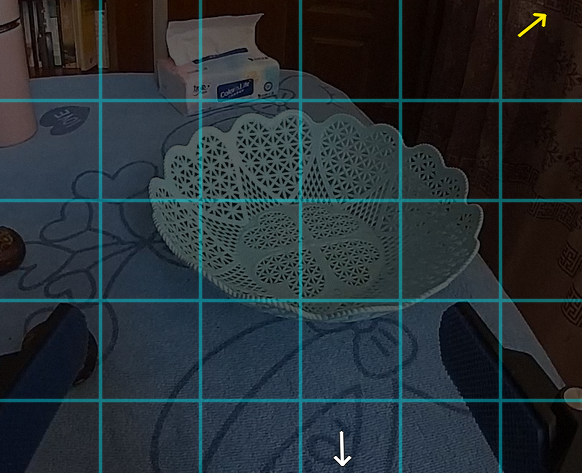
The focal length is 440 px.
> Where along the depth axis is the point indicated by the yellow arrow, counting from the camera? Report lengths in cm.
68.3
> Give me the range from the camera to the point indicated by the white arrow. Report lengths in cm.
19.0
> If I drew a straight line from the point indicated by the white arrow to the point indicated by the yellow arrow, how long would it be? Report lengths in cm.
87.1
